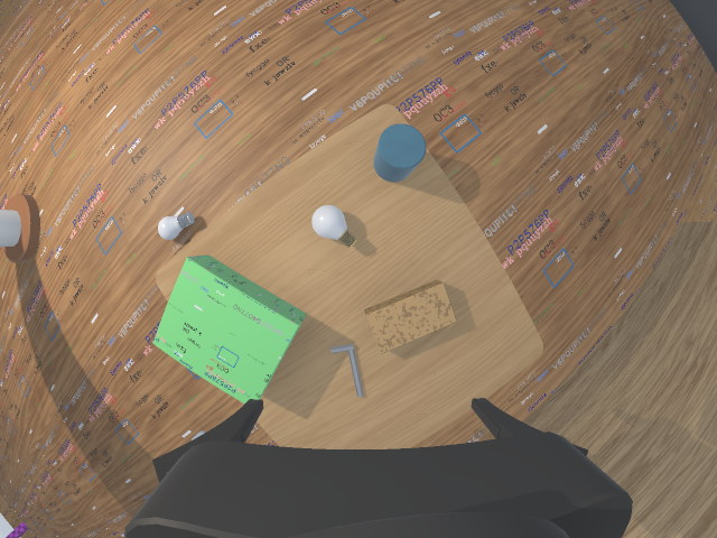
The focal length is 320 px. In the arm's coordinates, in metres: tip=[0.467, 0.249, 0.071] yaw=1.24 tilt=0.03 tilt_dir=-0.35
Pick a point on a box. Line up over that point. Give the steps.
Box: pixel (410, 315)
Spot straight below the gripper: (360, 330)
Offset right in the image ≈ 0.040 m
Offset up in the image ≈ 0.019 m
Image right, in the arm's axes = (cos(yaw), sin(yaw)) = (cos(1.24), sin(1.24)) = (0.325, 0.946)
Image up, in the arm's axes = (-sin(yaw), cos(yaw)) = (-0.946, 0.325)
Move = offset right × image right + offset up × image up = 0.040 × (0.325, 0.946) + 0.019 × (-0.946, 0.325) = (-0.005, 0.044) m
New position = tip + move = (0.467, 0.249) + (-0.005, 0.044) = (0.462, 0.293) m
Distance to move = √((-0.005)² + 0.044²) = 0.044 m
Lined up already (within 0.02 m)? 0.044 ≥ 0.02, so no
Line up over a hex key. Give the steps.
Hex key: pixel (353, 365)
Spot straight below the gripper: (360, 330)
Offset right in the image ≈ -0.005 m
Offset up in the image ≈ -0.031 m
Image right, in the arm's axes = (cos(yaw), sin(yaw)) = (cos(1.24), sin(1.24)) = (0.325, 0.946)
Image up, in the arm's axes = (-sin(yaw), cos(yaw)) = (-0.946, 0.325)
Move = offset right × image right + offset up × image up = -0.005 × (0.325, 0.946) + (-0.031) × (-0.946, 0.325) = (0.028, -0.015) m
New position = tip + move = (0.467, 0.249) + (0.028, -0.015) = (0.495, 0.234) m
Distance to move = √(0.028² + (-0.015)²) = 0.032 m
Lined up already (within 0.02 m)? 0.032 ≥ 0.02, so no
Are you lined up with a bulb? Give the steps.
Bulb: pixel (332, 224)
Spot straight below the gripper: (360, 330)
Offset right in the image ≈ -0.024 m
Offset up in the image ≈ 0.090 m
Image right, in the arm's axes = (cos(yaw), sin(yaw)) = (cos(1.24), sin(1.24)) = (0.325, 0.946)
Image up, in the arm's axes = (-sin(yaw), cos(yaw)) = (-0.946, 0.325)
Move = offset right × image right + offset up × image up = -0.024 × (0.325, 0.946) + 0.090 × (-0.946, 0.325) = (-0.093, 0.007) m
New position = tip + move = (0.467, 0.249) + (-0.093, 0.007) = (0.374, 0.256) m
Distance to move = √((-0.093)² + 0.007²) = 0.093 m
Lined up (within 0.02 m)? 0.093 ≥ 0.02, so no
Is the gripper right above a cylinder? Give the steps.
Cylinder: pixel (399, 152)
Spot straight below the gripper: (360, 330)
Offset right in the image ≈ 0.024 m
Offset up in the image ≈ 0.140 m
Image right, in the arm's axes = (cos(yaw), sin(yaw)) = (cos(1.24), sin(1.24)) = (0.325, 0.946)
Image up, in the arm's axes = (-sin(yaw), cos(yaw)) = (-0.946, 0.325)
Move = offset right × image right + offset up × image up = 0.024 × (0.325, 0.946) + 0.140 × (-0.946, 0.325) = (-0.125, 0.068) m
New position = tip + move = (0.467, 0.249) + (-0.125, 0.068) = (0.342, 0.317) m
Distance to move = √((-0.125)² + 0.068²) = 0.142 m
Lined up (within 0.02 m)? 0.142 ≥ 0.02, so no
